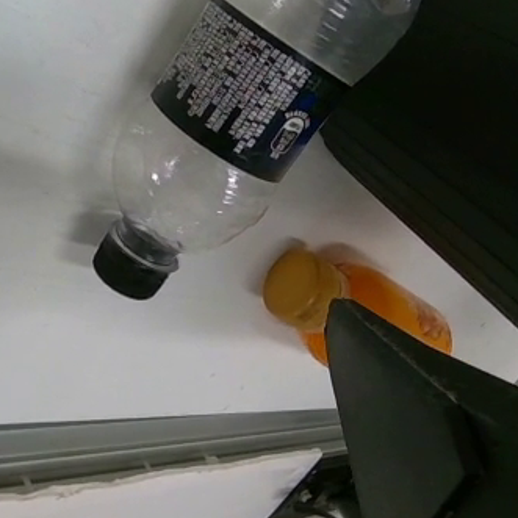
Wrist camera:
- sideways move needed to align with the short orange bottle?
A: right by 0.072 m
B: left by 0.072 m
- A
